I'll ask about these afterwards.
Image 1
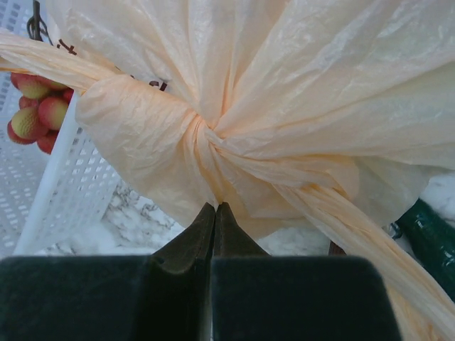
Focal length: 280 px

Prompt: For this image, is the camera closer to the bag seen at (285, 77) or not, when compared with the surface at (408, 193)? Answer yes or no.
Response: yes

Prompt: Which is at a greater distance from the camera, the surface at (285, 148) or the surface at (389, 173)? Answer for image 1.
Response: the surface at (389, 173)

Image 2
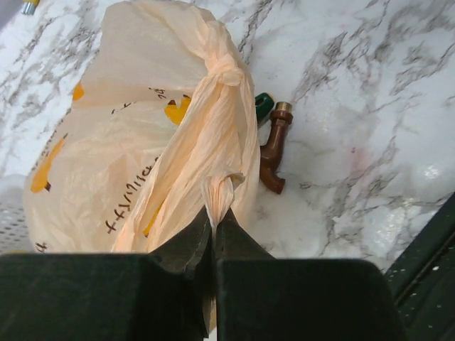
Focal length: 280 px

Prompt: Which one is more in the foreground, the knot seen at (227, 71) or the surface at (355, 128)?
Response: the knot seen at (227, 71)

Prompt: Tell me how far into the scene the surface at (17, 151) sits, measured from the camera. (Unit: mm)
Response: 440 millimetres

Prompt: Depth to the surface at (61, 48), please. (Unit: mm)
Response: 457 millimetres

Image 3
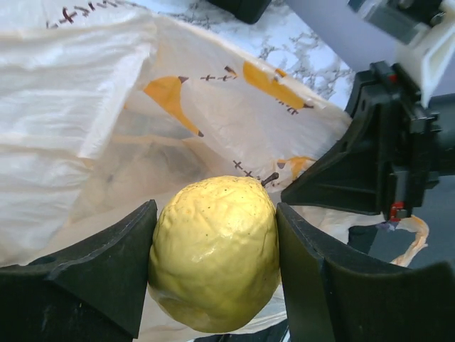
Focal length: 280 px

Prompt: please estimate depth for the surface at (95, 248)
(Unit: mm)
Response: 85 millimetres

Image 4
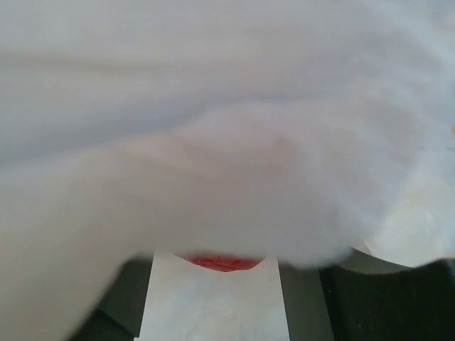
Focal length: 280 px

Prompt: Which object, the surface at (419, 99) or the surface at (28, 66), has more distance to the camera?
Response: the surface at (419, 99)

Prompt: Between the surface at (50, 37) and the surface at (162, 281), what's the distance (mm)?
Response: 227 millimetres

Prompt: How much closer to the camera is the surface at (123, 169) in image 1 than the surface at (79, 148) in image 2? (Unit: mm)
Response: 82 millimetres

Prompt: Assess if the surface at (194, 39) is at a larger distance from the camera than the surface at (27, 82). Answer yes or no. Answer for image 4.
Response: yes

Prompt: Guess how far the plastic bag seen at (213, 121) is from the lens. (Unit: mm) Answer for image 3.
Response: 219 millimetres

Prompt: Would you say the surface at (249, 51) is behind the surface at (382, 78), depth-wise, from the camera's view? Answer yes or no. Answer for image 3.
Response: yes

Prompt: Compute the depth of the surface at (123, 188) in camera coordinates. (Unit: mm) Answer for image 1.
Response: 329 millimetres

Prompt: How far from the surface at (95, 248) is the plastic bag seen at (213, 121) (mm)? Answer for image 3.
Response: 151 millimetres

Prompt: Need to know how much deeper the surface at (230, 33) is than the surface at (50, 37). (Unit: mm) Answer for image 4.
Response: 43 millimetres

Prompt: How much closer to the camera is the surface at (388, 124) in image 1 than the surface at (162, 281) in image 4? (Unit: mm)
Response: 114 millimetres

